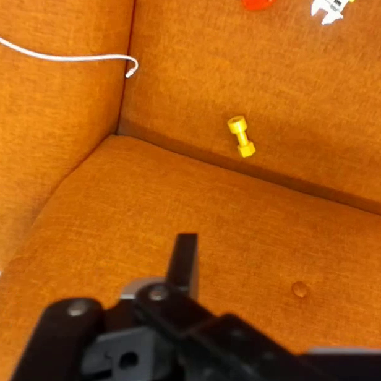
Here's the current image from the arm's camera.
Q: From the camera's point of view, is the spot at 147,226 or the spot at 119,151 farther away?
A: spot at 119,151
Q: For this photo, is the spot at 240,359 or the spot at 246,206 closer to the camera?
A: spot at 240,359
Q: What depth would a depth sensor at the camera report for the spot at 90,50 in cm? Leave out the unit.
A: 71.5
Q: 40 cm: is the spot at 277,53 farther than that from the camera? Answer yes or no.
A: Yes.
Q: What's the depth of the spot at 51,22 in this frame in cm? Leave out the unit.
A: 67.2
